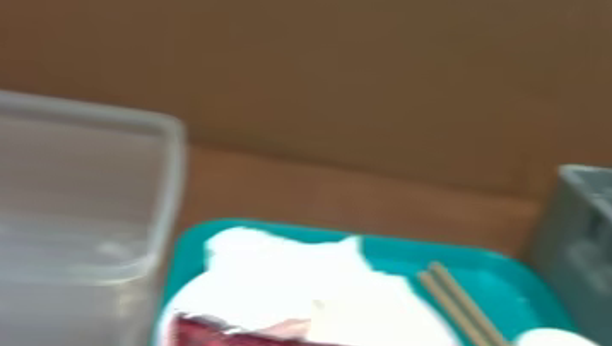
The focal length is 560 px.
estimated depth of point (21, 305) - 231 mm
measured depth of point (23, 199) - 401 mm
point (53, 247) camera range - 392 mm
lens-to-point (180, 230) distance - 448 mm
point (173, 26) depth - 575 mm
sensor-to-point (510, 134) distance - 625 mm
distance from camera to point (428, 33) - 576 mm
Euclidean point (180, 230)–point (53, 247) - 93 mm
